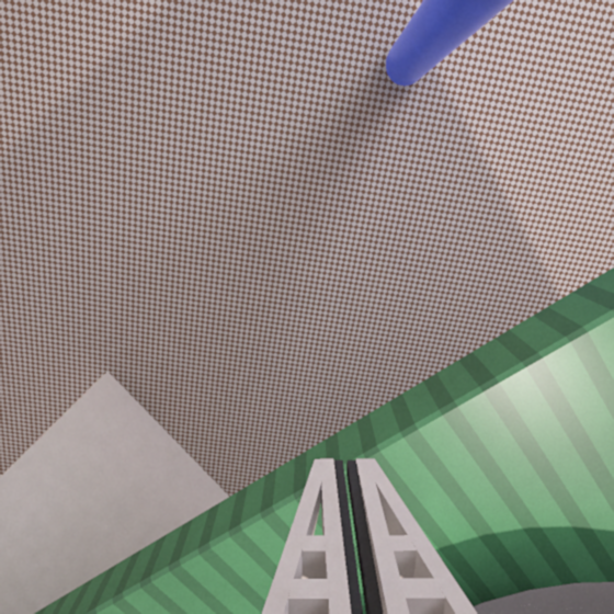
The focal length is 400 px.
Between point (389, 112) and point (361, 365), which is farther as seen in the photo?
point (361, 365)

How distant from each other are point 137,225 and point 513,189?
0.931 metres

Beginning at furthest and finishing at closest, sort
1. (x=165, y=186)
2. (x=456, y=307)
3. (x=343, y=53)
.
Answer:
(x=456, y=307)
(x=165, y=186)
(x=343, y=53)

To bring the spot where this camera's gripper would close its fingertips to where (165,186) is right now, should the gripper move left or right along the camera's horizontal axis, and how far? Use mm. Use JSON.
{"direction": "left", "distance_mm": 355}

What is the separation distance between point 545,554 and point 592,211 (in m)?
1.051

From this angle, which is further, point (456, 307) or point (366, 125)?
point (456, 307)

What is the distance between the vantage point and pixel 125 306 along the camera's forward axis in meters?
1.081

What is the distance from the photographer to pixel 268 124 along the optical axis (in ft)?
3.076

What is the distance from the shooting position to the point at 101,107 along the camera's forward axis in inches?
36.53

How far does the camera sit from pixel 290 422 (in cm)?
119.4

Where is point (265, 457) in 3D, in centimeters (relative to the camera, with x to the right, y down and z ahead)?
(-12.6, 46.1, 123.4)

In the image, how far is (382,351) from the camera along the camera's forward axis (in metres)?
1.120

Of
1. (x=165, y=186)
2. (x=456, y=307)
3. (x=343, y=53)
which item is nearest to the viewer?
(x=343, y=53)

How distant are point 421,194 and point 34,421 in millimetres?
1265

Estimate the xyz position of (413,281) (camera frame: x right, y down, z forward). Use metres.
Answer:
(0.279, -0.067, 1.056)

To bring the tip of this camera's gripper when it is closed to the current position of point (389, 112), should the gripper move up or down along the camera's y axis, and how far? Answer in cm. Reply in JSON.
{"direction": "up", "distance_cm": 48.8}

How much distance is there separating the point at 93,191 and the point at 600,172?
1.225 m

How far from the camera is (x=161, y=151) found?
95.7cm

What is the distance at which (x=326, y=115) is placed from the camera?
93.1cm

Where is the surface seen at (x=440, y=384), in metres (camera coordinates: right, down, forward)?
(0.064, 0.037, 0.193)

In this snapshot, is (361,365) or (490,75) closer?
(490,75)

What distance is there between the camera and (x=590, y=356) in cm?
16.8

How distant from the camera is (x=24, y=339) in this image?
1.112 meters

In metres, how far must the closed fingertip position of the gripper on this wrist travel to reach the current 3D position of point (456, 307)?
1.050

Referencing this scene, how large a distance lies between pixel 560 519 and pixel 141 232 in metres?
1.025

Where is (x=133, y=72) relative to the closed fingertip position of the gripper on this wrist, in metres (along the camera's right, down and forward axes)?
(-0.399, -0.565, 0.801)

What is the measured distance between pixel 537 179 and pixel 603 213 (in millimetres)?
194
